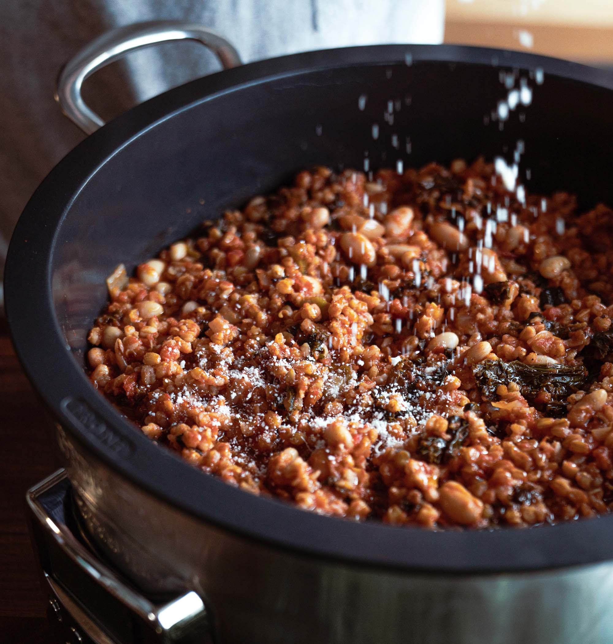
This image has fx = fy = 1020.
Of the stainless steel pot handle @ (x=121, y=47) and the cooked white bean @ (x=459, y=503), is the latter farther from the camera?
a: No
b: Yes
a
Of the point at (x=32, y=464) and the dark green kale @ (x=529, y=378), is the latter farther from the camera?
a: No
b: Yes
a
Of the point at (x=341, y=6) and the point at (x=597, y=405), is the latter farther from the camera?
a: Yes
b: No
b
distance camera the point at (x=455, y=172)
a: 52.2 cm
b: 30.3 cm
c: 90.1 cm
a
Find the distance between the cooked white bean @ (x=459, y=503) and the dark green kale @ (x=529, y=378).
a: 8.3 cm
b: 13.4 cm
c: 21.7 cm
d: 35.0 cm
a
